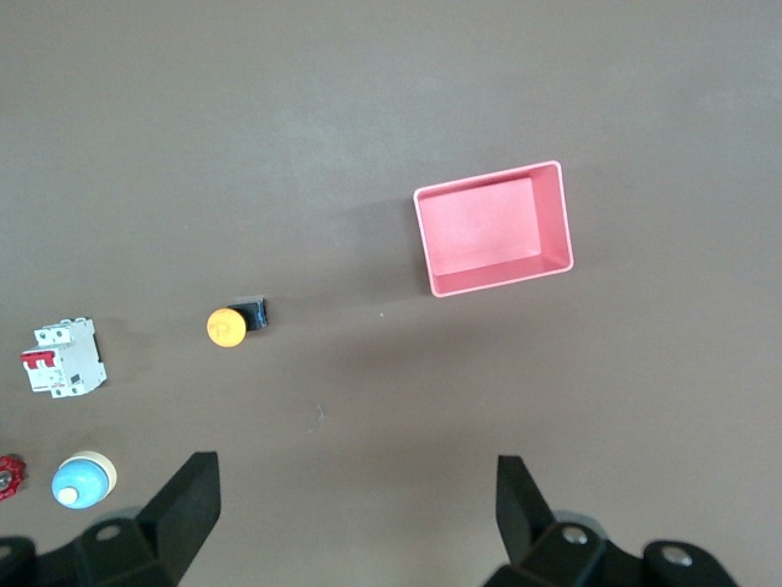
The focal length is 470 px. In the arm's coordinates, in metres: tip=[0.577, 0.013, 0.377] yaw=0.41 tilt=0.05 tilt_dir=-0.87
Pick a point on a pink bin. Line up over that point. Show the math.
Pink bin: pixel (495, 226)
Going straight down, the gripper lands at: (376, 292)
Gap right in the image ≈ 0.135 m
Gap up in the image ≈ 0.074 m
Image right, in the arm's axes = (cos(yaw), sin(yaw)) = (cos(0.41), sin(0.41)) = (0.917, 0.399)
Image up, in the arm's axes = (-sin(yaw), cos(yaw)) = (-0.399, 0.917)
Move = gap right · image right + gap up · image up = 0.135 · (0.917, 0.399) + 0.074 · (-0.399, 0.917) = (0.094, 0.122) m
Goal = tip + move = (0.577, 0.013) + (0.094, 0.122) = (0.671, 0.135) m
Distance to move = √(0.094² + 0.122²) = 0.154 m
Lined up already (within 0.02 m)? 0.154 ≥ 0.02, so no
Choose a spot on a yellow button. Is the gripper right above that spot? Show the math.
Yellow button: pixel (226, 327)
Going straight down, the gripper lands at: (376, 292)
Gap right in the image ≈ -0.145 m
Gap up in the image ≈ -0.019 m
Image right, in the arm's axes = (cos(yaw), sin(yaw)) = (cos(0.41), sin(0.41)) = (0.917, 0.399)
Image up, in the arm's axes = (-sin(yaw), cos(yaw)) = (-0.399, 0.917)
Move = gap right · image right + gap up · image up = -0.145 · (0.917, 0.399) + (-0.019) · (-0.399, 0.917) = (-0.125, -0.075) m
Goal = tip + move = (0.577, 0.013) + (-0.125, -0.075) = (0.452, -0.062) m
Distance to move = √((-0.125)² + (-0.075)²) = 0.146 m
Lined up (within 0.02 m)? 0.146 ≥ 0.02, so no
